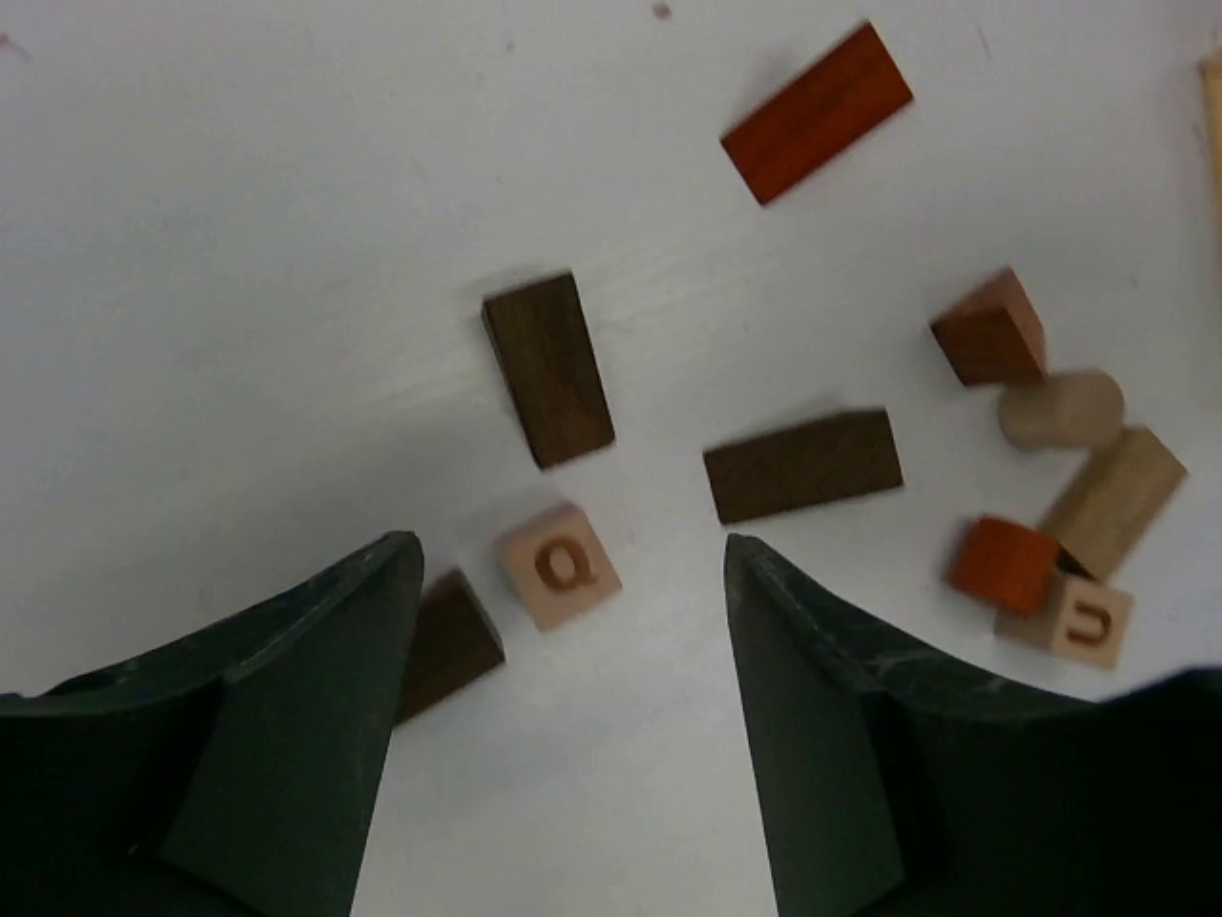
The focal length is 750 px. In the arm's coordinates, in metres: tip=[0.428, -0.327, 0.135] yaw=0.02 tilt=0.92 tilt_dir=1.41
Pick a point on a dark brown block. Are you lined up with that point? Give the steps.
Dark brown block: pixel (829, 459)
Going straight down, the gripper lands at: (513, 517)
Gap right in the image ~ 0.106 m
Gap up in the image ~ 0.020 m
Image right, in the arm's axes = (cos(yaw), sin(yaw)) = (cos(0.02), sin(0.02)) = (1.000, 0.020)
Image up, in the arm's axes = (-sin(yaw), cos(yaw)) = (-0.020, 1.000)
Move = gap right * image right + gap up * image up = 0.106 * (1.000, 0.020) + 0.020 * (-0.020, 1.000) = (0.106, 0.022) m
Target = tip + move = (0.428, -0.327) + (0.106, 0.022) = (0.534, -0.305) m
Distance to move = sqrt(0.106**2 + 0.022**2) = 0.108 m
Lined up (within 0.02 m)? 0.108 >= 0.02, so no
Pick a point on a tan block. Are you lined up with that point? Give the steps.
Tan block: pixel (554, 558)
Going straight down, the gripper lands at: (513, 517)
Gap right in the image ~ 0.010 m
Gap up in the image ~ -0.011 m
Image right, in the arm's axes = (cos(yaw), sin(yaw)) = (cos(0.02), sin(0.02)) = (1.000, 0.020)
Image up, in the arm's axes = (-sin(yaw), cos(yaw)) = (-0.020, 1.000)
Move = gap right * image right + gap up * image up = 0.010 * (1.000, 0.020) + (-0.011) * (-0.020, 1.000) = (0.010, -0.011) m
Target = tip + move = (0.428, -0.327) + (0.010, -0.011) = (0.438, -0.338) m
Distance to move = sqrt(0.010**2 + (-0.011)**2) = 0.015 m
Lined up (within 0.02 m)? 0.015 < 0.02, so yes
